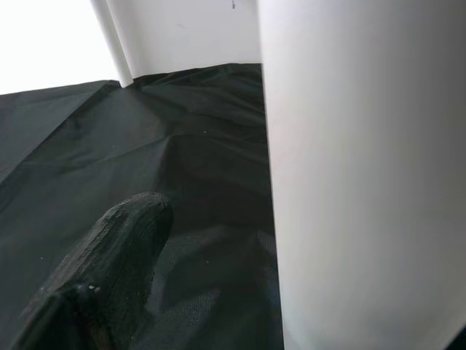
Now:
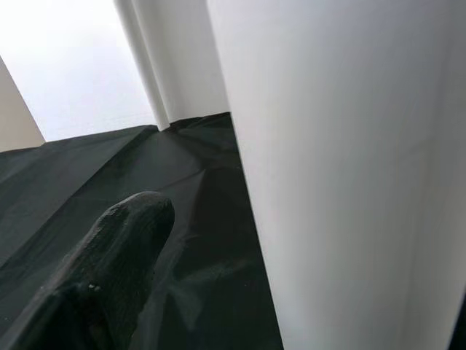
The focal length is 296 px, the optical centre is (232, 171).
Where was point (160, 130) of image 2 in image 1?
[123, 86]
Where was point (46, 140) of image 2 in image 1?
out of view
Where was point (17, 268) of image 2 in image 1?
out of view
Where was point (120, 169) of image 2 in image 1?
[77, 131]
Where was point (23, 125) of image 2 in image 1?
out of view
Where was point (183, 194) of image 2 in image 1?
[147, 161]
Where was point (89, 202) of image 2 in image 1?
[42, 169]
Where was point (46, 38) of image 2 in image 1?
out of view
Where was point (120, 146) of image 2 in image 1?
[77, 103]
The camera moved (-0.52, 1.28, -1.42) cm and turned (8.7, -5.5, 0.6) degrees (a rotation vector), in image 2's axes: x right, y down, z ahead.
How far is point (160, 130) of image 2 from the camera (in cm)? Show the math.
In image 1: (123, 86)
Lens distortion: small
Without the rotation = (123, 86) rotated by (-8.7, 5.5, -0.6) degrees = (156, 136)
Shift in y = 136 - 130 = 6 px, too small to triangulate
Depth ≈ 55.9 cm
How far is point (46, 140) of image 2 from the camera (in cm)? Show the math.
In image 1: out of view, so can't triangulate
Depth ≈ 57.3 cm
